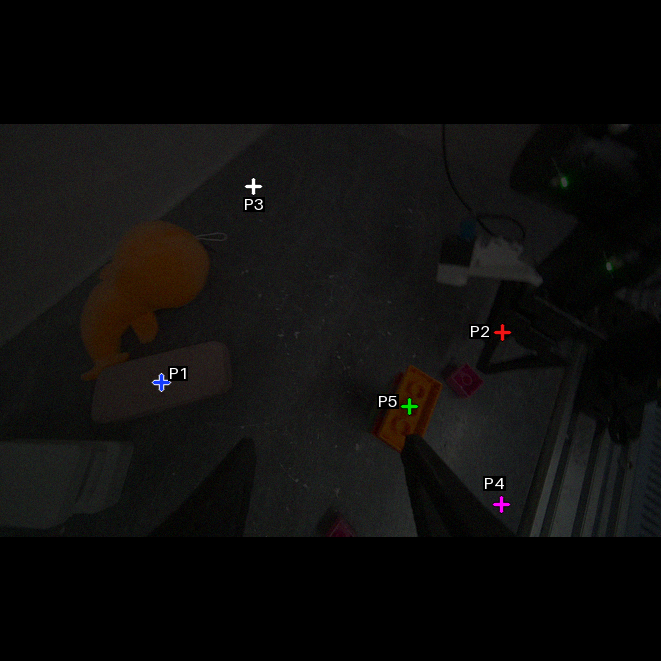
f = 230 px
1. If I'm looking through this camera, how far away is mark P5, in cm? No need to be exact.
Approximately 20 centimetres
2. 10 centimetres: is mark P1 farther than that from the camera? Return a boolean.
True
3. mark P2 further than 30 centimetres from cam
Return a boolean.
False
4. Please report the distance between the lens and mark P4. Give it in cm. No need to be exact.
Approximately 27 centimetres
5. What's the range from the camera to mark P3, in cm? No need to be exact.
Approximately 47 centimetres
